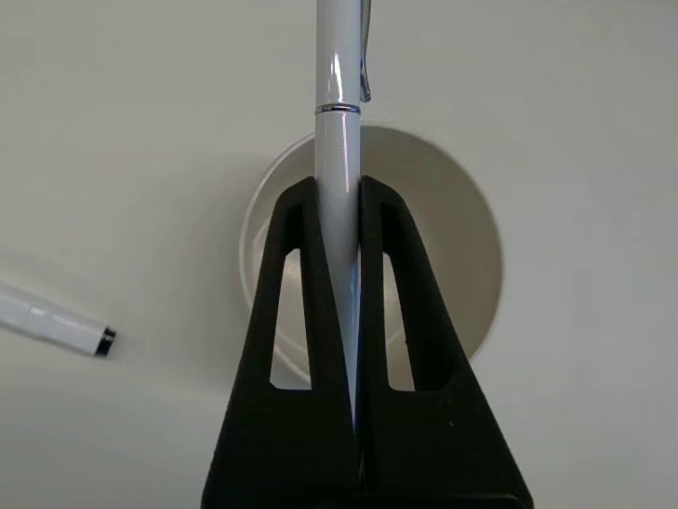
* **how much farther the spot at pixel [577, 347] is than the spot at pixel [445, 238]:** 59 millimetres.
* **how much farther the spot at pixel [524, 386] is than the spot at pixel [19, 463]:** 88 millimetres.
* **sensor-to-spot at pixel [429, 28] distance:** 353 millimetres.
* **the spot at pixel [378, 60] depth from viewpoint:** 337 millimetres.
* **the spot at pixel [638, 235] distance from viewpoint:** 373 millimetres.
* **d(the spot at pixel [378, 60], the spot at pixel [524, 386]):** 192 millimetres.
